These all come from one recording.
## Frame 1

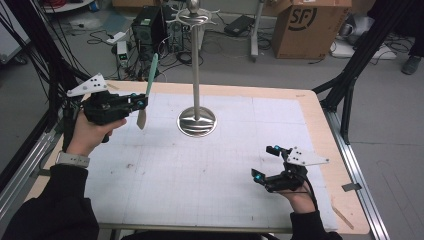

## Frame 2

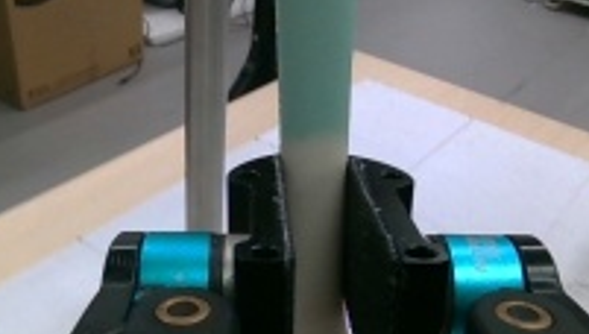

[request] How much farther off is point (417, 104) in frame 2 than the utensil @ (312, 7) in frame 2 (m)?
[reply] 0.605
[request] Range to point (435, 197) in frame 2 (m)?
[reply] 0.544
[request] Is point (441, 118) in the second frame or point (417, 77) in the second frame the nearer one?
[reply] point (441, 118) in the second frame
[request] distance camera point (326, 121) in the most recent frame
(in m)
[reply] 0.092
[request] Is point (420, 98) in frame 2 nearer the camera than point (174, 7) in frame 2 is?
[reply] Yes.
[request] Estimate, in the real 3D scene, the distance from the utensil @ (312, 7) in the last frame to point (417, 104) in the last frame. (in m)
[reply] 0.620
